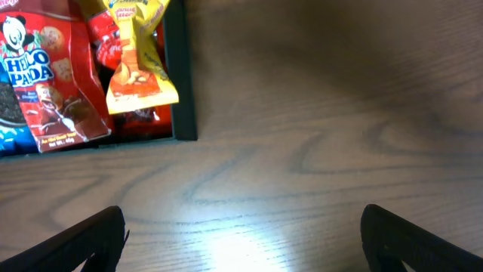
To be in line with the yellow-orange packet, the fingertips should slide 9 centimetres to the left.
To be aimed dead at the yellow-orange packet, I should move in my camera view up.
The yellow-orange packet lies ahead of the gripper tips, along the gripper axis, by 14 centimetres.
